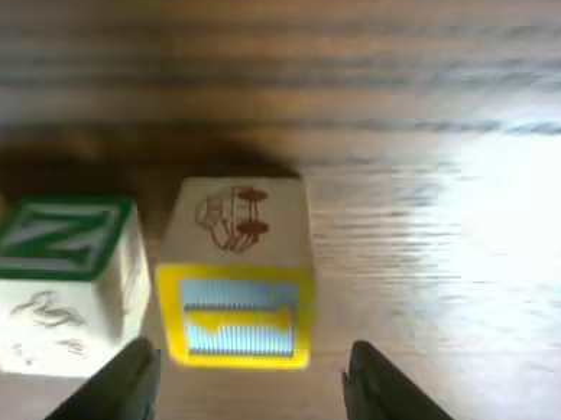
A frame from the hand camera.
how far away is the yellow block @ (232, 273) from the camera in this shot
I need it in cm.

approx. 8.7 centimeters

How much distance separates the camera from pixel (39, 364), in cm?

approx. 10.1 centimeters

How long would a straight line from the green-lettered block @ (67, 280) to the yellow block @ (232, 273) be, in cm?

approx. 3.2 centimeters

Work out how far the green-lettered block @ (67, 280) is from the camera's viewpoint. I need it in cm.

approx. 8.8 centimeters

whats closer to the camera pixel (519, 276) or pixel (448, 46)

pixel (448, 46)

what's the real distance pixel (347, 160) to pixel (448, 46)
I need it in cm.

approx. 3.1 centimeters

